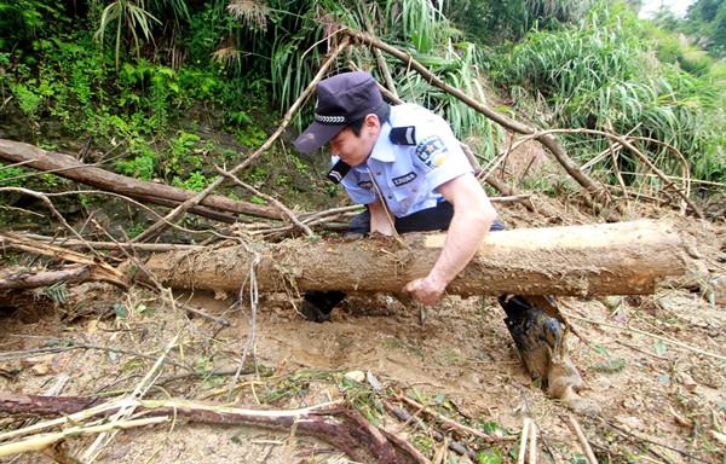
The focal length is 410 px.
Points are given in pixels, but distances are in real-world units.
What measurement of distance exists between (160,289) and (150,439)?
0.90 metres

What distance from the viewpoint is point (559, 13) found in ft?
23.0

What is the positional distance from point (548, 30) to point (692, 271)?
6.59m

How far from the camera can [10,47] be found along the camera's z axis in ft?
10.3

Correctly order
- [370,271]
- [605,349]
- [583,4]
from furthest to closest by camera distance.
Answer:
1. [583,4]
2. [605,349]
3. [370,271]

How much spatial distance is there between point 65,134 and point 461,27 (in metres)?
5.52

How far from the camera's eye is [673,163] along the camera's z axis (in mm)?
4910

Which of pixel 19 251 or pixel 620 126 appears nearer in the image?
pixel 19 251

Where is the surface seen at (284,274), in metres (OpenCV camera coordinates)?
(-0.35, 0.19, 1.87)

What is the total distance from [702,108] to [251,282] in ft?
20.3

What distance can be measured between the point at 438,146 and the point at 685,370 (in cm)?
156

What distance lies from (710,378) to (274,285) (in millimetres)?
1997

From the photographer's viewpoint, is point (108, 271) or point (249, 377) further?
point (108, 271)

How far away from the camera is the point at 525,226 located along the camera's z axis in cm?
290

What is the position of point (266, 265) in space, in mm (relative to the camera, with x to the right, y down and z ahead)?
(-444, 154, 1904)

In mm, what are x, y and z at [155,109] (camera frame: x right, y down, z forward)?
(-1761, -1042, 3498)

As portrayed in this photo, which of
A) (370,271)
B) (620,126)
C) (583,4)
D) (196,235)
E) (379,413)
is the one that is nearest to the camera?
(379,413)

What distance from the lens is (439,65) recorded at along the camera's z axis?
412cm

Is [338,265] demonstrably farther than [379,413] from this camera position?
Yes

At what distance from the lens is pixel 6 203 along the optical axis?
267 cm

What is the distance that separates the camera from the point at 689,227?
348 centimetres

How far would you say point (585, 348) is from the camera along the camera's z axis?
6.64 ft

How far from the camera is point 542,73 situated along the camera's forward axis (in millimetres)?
5617
